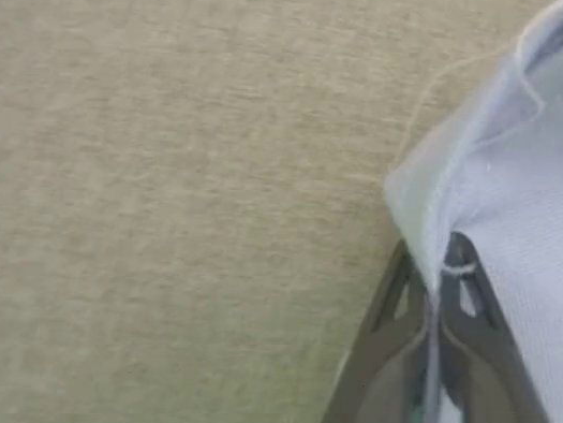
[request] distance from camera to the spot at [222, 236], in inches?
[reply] about 5.5 inches
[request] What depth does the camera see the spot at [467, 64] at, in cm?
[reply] about 15.1 centimetres
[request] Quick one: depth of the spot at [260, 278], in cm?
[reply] about 13.5 centimetres
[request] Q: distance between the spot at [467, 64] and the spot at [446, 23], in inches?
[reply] about 0.6 inches
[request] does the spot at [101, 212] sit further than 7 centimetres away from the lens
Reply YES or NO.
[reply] YES
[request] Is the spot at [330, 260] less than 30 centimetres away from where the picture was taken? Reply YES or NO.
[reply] YES
